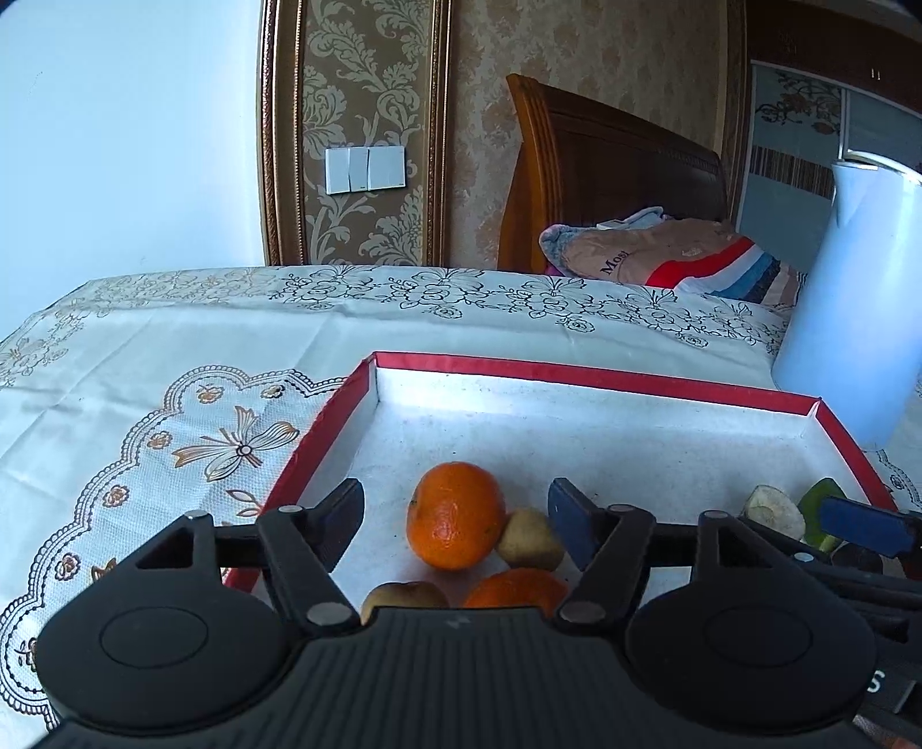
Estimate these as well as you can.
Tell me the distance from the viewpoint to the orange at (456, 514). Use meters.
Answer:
Depth: 0.151 m.
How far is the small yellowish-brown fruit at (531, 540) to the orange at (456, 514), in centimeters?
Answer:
I'd say 3.2 cm.
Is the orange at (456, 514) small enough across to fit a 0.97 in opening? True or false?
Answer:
False.
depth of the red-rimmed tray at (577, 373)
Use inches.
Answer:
Close to 9.8 in.
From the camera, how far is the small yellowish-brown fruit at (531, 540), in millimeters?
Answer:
Close to 156 mm.
